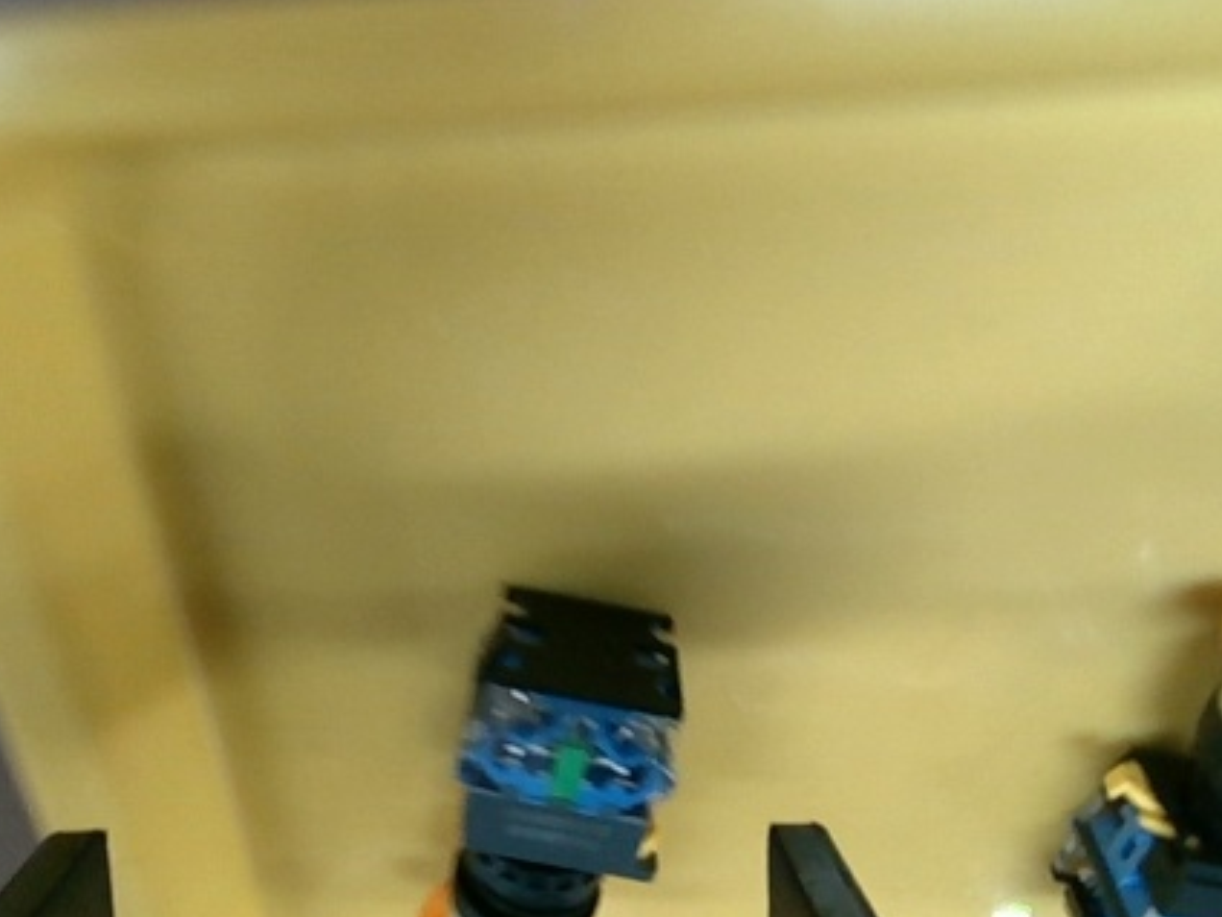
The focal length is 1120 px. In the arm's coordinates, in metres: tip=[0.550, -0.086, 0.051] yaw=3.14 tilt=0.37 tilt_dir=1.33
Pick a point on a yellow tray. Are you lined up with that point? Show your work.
Yellow tray: pixel (595, 321)
Going straight down, the gripper lands at: (466, 695)
Gap right in the picture ≈ 0.021 m
Gap up in the picture ≈ 0.061 m
Picture right, in the arm's axes = (cos(yaw), sin(yaw)) = (cos(3.14), sin(3.14)) = (-1.000, 0.002)
Picture up, in the arm's axes = (-sin(yaw), cos(yaw)) = (-0.002, -1.000)
Move = gap right * picture right + gap up * picture up = 0.021 * (-1.000, 0.002) + 0.061 * (-0.002, -1.000) = (-0.021, -0.061) m
Goal = tip + move = (0.550, -0.086) + (-0.021, -0.061) = (0.529, -0.147) m
Distance to move = sqrt((-0.021)^2 + (-0.061)^2) = 0.065 m
Lined up (within 0.02 m)? 0.065 >= 0.02, so no
